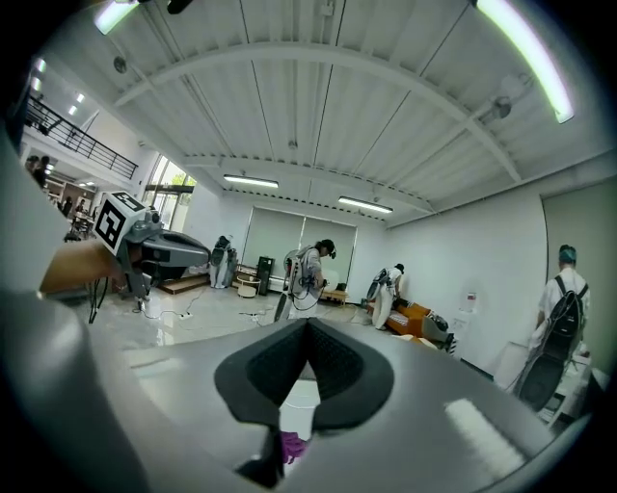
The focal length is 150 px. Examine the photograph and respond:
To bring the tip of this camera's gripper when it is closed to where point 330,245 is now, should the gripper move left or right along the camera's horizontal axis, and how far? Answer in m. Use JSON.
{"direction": "right", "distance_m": 0.309}

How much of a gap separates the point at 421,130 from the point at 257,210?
4.56 metres

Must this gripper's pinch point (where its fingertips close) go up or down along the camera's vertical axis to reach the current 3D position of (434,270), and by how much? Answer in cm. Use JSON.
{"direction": "down", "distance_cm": 46.9}

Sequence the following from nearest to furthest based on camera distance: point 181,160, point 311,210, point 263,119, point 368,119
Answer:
point 368,119 → point 263,119 → point 181,160 → point 311,210

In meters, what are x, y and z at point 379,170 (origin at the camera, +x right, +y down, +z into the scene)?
(1.231, -1.274, 2.169)

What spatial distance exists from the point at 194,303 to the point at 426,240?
518.2 cm

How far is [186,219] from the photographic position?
4.39 meters

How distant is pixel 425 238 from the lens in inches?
115.77

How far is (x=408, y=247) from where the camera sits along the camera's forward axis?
11.605 feet

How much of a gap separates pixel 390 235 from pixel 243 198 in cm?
506.7

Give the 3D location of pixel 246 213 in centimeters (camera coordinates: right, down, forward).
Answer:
(-198.4, -107.7, 455.2)

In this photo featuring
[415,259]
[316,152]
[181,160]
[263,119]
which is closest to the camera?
[263,119]

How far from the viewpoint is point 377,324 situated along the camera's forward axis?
285.3 cm

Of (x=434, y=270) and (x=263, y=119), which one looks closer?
(x=263, y=119)

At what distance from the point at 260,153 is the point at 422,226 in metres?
3.99

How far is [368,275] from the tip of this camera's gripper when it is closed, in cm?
506.1

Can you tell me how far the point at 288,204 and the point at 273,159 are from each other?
213.3 cm

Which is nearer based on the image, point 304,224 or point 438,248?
point 438,248

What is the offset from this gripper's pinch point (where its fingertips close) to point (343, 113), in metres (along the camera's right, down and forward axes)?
(0.422, -1.543, 1.169)

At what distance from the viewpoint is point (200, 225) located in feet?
14.49

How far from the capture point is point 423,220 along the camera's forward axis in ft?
10.10

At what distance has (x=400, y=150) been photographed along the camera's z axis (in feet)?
5.20

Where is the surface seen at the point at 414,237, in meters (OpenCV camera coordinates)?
(2.845, -0.228, 3.362)

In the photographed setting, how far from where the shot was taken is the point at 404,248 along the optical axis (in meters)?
3.68

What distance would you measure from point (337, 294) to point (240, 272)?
2929mm

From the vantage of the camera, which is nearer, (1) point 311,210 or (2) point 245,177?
(2) point 245,177

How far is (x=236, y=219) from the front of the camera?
14.855ft
